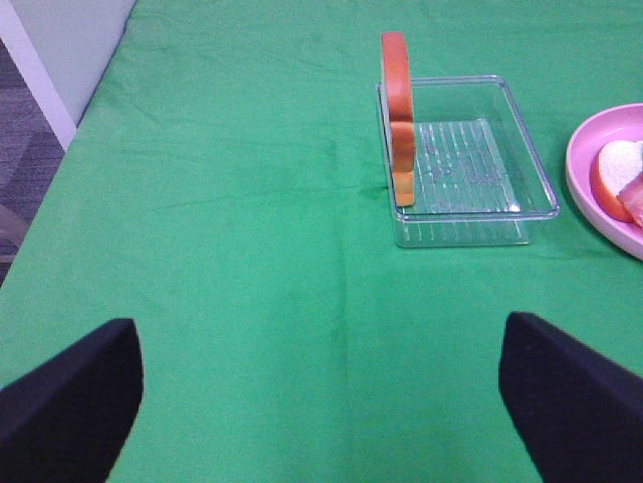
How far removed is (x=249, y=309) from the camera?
41.0cm

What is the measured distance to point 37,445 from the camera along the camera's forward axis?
8.0 cm

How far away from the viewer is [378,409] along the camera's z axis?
0.355m

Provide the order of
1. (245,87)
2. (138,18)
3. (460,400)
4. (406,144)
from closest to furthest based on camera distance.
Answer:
(460,400) < (406,144) < (245,87) < (138,18)

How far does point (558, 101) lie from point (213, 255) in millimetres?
421

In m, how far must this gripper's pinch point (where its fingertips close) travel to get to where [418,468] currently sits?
0.256

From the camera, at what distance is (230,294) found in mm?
420

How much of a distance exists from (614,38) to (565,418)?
0.702 meters

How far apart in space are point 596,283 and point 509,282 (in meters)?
0.069

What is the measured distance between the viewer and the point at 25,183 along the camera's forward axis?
1.416 m

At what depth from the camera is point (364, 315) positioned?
15.83 inches

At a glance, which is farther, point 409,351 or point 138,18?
point 138,18

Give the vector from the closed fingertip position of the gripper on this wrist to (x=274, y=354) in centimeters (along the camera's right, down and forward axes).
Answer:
(-3.4, 7.3, 26.3)

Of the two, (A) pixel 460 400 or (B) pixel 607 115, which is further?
(B) pixel 607 115

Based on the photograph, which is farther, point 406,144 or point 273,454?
point 406,144

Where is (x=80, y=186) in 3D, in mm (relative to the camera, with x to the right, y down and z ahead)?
(-243, -33, 508)

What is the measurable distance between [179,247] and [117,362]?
0.357 metres

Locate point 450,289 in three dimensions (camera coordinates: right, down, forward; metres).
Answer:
(0.110, 0.058, 0.415)

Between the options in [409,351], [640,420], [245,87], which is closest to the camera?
[640,420]

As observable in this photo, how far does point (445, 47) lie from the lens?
0.651 m

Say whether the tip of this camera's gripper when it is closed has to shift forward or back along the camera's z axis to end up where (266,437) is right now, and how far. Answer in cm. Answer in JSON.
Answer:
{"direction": "forward", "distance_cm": 22.5}

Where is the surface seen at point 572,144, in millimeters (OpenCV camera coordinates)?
(242, -72, 479)

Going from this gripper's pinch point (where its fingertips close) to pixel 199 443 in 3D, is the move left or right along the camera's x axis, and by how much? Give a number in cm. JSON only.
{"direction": "left", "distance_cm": 8.3}

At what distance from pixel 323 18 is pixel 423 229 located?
41.7 centimetres

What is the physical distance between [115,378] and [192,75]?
57.6cm

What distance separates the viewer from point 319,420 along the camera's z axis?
1.154 ft

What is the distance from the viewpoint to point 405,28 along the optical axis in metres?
0.684
